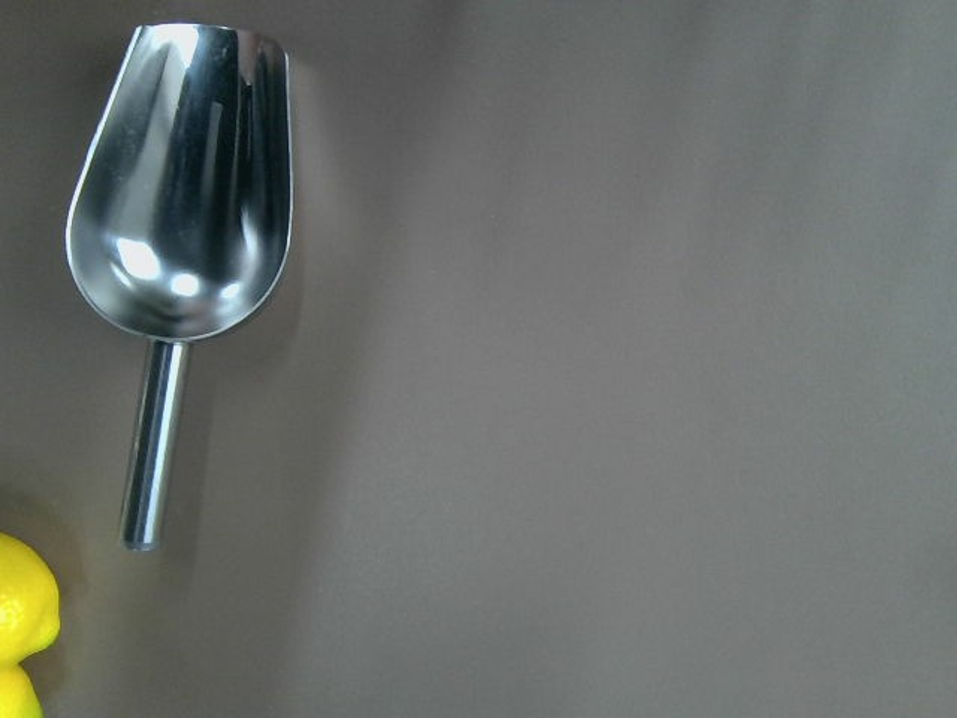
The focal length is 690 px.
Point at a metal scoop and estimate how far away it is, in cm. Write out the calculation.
Position in the image: (177, 225)
Edge pixels: (68, 249), (252, 310)
Size in the image = √((252 - 68)² + (310 - 249)²) = 194 px
Actual size ≈ 8.3 cm
Depth = focal length · actual size / size in the image = 690 · 8.3 / 194 = 29.5 cm
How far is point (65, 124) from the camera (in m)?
0.332
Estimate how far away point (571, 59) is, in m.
0.319
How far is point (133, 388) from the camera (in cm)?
35.1
